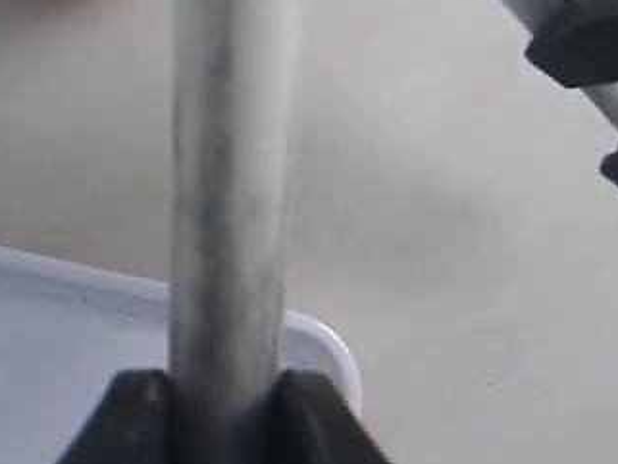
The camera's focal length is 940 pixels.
What's the camera depth reading for point 326,24, in inches?

15.2

Which has the larger distance to the camera, point 534,307 or point 205,160?

point 534,307

Give the depth of point 372,282 relative to the camera. In inches, please.

15.0

how far away is point 407,289 from the camera in this shot
In inches, please.

15.2

